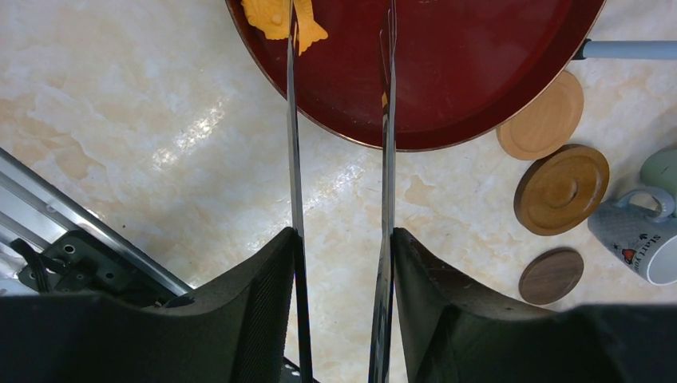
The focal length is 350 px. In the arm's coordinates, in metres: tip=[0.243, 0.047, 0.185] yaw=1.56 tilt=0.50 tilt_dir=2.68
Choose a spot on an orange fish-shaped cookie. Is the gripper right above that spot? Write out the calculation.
Orange fish-shaped cookie: pixel (282, 17)
Spot straight below the gripper: (298, 135)
Error right in the image ≈ -0.009 m
Error up in the image ≈ 0.092 m
Image right, in the arm's axes = (cos(yaw), sin(yaw)) = (cos(1.56), sin(1.56)) = (0.011, 1.000)
Image up, in the arm's axes = (-sin(yaw), cos(yaw)) = (-1.000, 0.011)
Move = error right × image right + error up × image up = -0.009 × (0.011, 1.000) + 0.092 × (-1.000, 0.011) = (-0.092, -0.008) m
Goal = tip + move = (0.243, 0.047) + (-0.092, -0.008) = (0.151, 0.039) m
Distance to move = √((-0.092)² + (-0.008)²) = 0.092 m
Lined up (within 0.02 m)? 0.092 ≥ 0.02, so no
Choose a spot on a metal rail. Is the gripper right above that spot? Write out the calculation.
Metal rail: pixel (84, 219)
Spot straight below the gripper: (298, 135)
Error right in the image ≈ -0.188 m
Error up in the image ≈ -0.064 m
Image right, in the arm's axes = (cos(yaw), sin(yaw)) = (cos(1.56), sin(1.56)) = (0.011, 1.000)
Image up, in the arm's axes = (-sin(yaw), cos(yaw)) = (-1.000, 0.011)
Move = error right × image right + error up × image up = -0.188 × (0.011, 1.000) + (-0.064) × (-1.000, 0.011) = (0.062, -0.189) m
Goal = tip + move = (0.243, 0.047) + (0.062, -0.189) = (0.305, -0.142) m
Distance to move = √(0.062² + (-0.189)²) = 0.199 m
Lined up (within 0.02 m)? 0.199 ≥ 0.02, so no
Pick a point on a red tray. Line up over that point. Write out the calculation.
Red tray: pixel (463, 72)
Spot straight below the gripper: (298, 135)
Error right in the image ≈ 0.146 m
Error up in the image ≈ 0.052 m
Image right, in the arm's axes = (cos(yaw), sin(yaw)) = (cos(1.56), sin(1.56)) = (0.011, 1.000)
Image up, in the arm's axes = (-sin(yaw), cos(yaw)) = (-1.000, 0.011)
Move = error right × image right + error up × image up = 0.146 × (0.011, 1.000) + 0.052 × (-1.000, 0.011) = (-0.050, 0.147) m
Goal = tip + move = (0.243, 0.047) + (-0.050, 0.147) = (0.193, 0.194) m
Distance to move = √((-0.050)² + 0.147²) = 0.155 m
Already lined up (within 0.02 m)? 0.155 ≥ 0.02, so no
